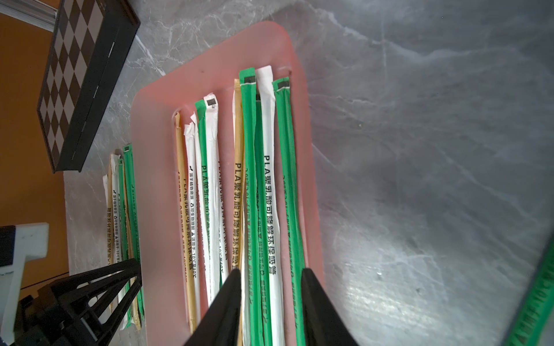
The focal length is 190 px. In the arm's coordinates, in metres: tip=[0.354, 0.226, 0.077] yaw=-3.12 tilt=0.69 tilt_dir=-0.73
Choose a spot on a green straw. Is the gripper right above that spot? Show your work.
Green straw: at (281, 87)
Spot straight below the gripper: (314, 240)
Gap right in the image ≈ -0.027 m
Gap up in the image ≈ 0.111 m
Image right, in the arm's axes = (cos(yaw), sin(yaw)) = (cos(-3.12), sin(-3.12)) = (-1.000, -0.022)
Image up, in the arm's axes = (-sin(yaw), cos(yaw)) = (0.022, -1.000)
Move = gap right × image right + gap up × image up = -0.027 × (-1.000, -0.022) + 0.111 × (0.022, -1.000) = (0.029, -0.110) m
Goal = tip + move = (0.354, 0.226) + (0.029, -0.110) = (0.383, 0.116) m
Distance to move = √(0.029² + (-0.110)²) = 0.114 m
Lined up (within 0.02 m)? 0.114 ≥ 0.02, so no
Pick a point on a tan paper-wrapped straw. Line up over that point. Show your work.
Tan paper-wrapped straw: at (181, 171)
Spot straight below the gripper: (314, 240)
Gap right in the image ≈ -0.149 m
Gap up in the image ≈ 0.046 m
Image right, in the arm's axes = (cos(yaw), sin(yaw)) = (cos(-3.12), sin(-3.12)) = (-1.000, -0.022)
Image up, in the arm's axes = (-sin(yaw), cos(yaw)) = (0.022, -1.000)
Move = gap right × image right + gap up × image up = -0.149 × (-1.000, -0.022) + 0.046 × (0.022, -1.000) = (0.150, -0.043) m
Goal = tip + move = (0.354, 0.226) + (0.150, -0.043) = (0.504, 0.183) m
Distance to move = √(0.150² + (-0.043)²) = 0.156 m
Lined up to begin with (within 0.02 m)? 0.156 ≥ 0.02, so no
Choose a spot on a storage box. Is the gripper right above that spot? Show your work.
Storage box: at (97, 25)
Spot straight below the gripper: (314, 240)
Gap right in the image ≈ -0.277 m
Gap up in the image ≈ 0.220 m
Image right, in the arm's axes = (cos(yaw), sin(yaw)) = (cos(-3.12), sin(-3.12)) = (-1.000, -0.022)
Image up, in the arm's axes = (-sin(yaw), cos(yaw)) = (0.022, -1.000)
Move = gap right × image right + gap up × image up = -0.277 × (-1.000, -0.022) + 0.220 × (0.022, -1.000) = (0.282, -0.214) m
Goal = tip + move = (0.354, 0.226) + (0.282, -0.214) = (0.636, 0.012) m
Distance to move = √(0.282² + (-0.214)²) = 0.354 m
Lined up (within 0.02 m)? 0.354 ≥ 0.02, so no
